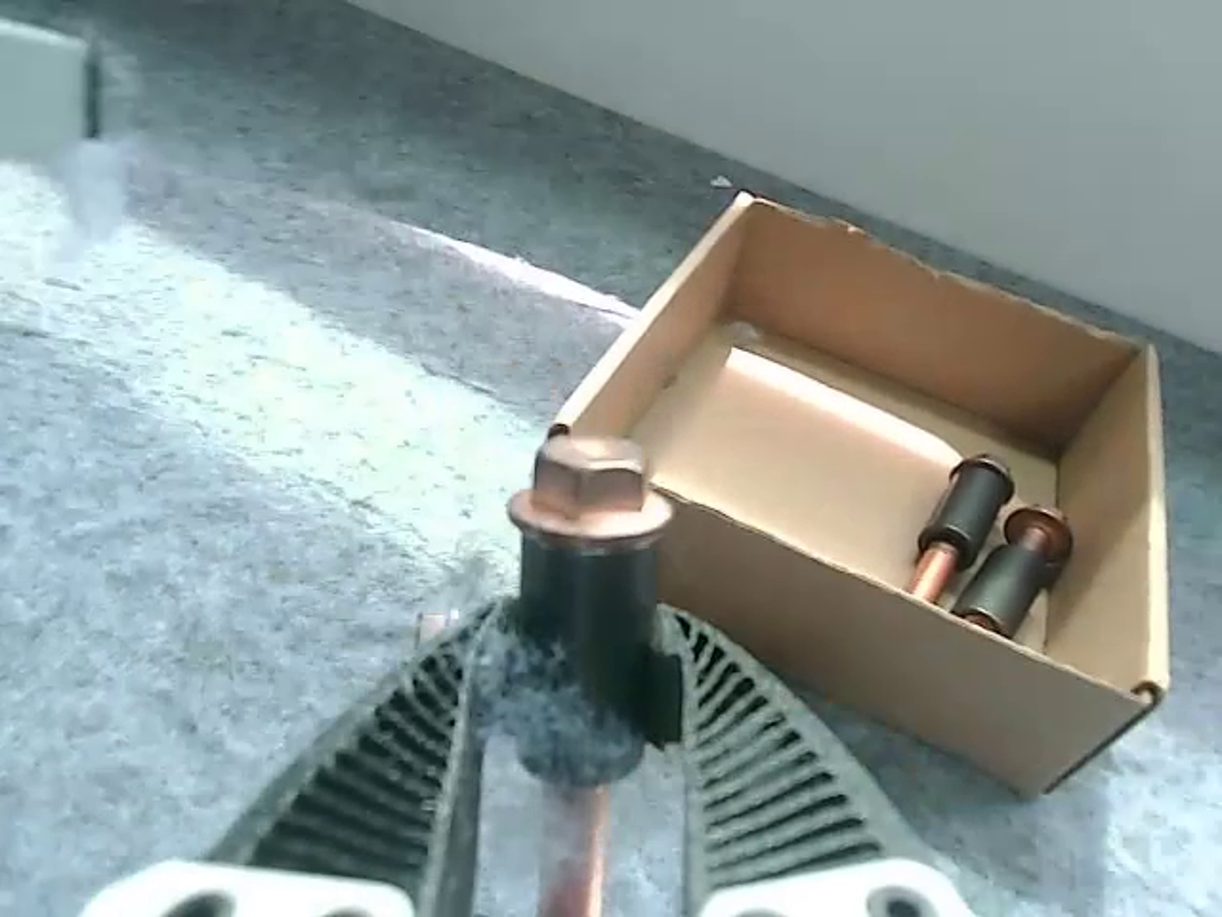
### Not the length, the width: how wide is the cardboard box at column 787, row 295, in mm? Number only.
150

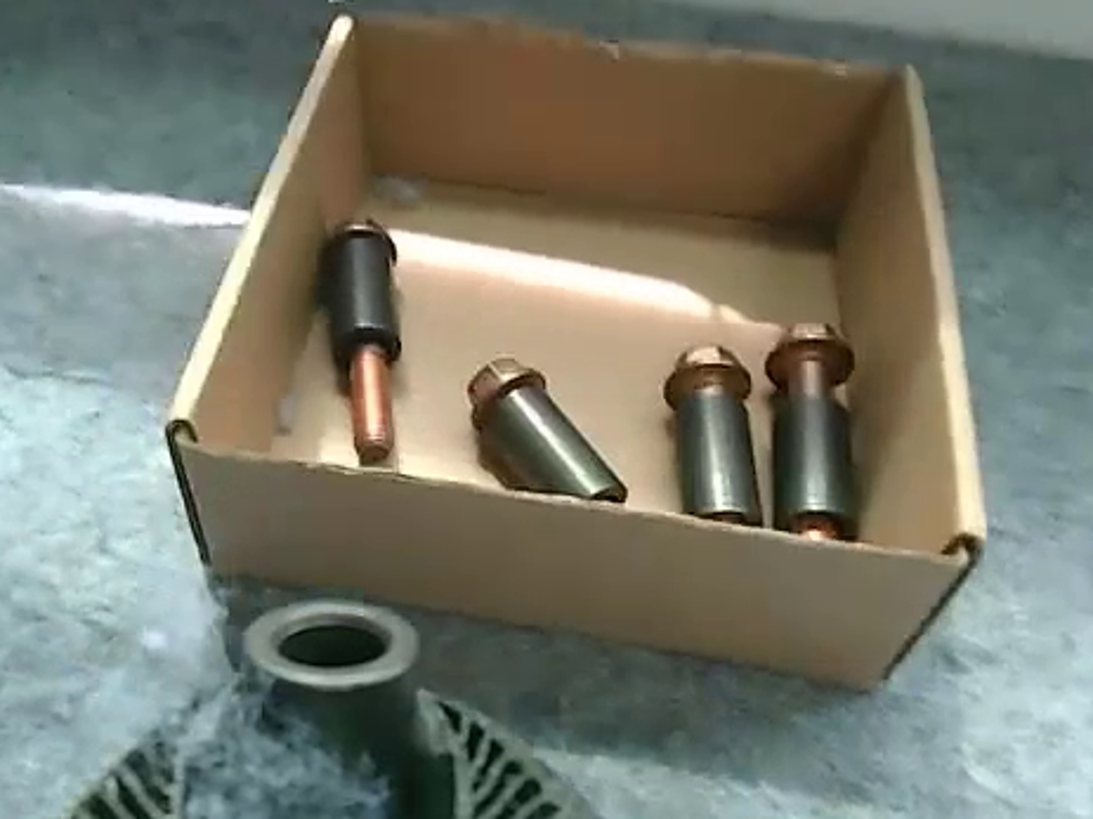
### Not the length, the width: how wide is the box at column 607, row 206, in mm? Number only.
150

